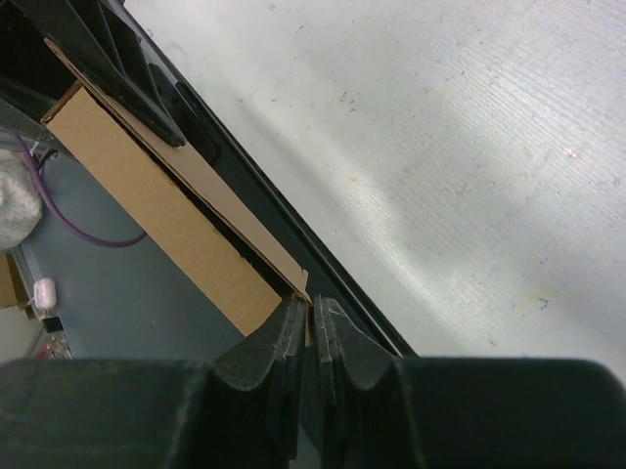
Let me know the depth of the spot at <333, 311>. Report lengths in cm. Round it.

roughly 12 centimetres

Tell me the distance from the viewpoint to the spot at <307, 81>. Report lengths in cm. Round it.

roughly 39 centimetres

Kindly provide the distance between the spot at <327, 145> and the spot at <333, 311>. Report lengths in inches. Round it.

roughly 11 inches

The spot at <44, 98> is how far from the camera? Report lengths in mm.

roughly 181 millimetres

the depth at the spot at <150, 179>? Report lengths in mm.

roughly 158 millimetres

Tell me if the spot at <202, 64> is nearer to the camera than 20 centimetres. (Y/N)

N

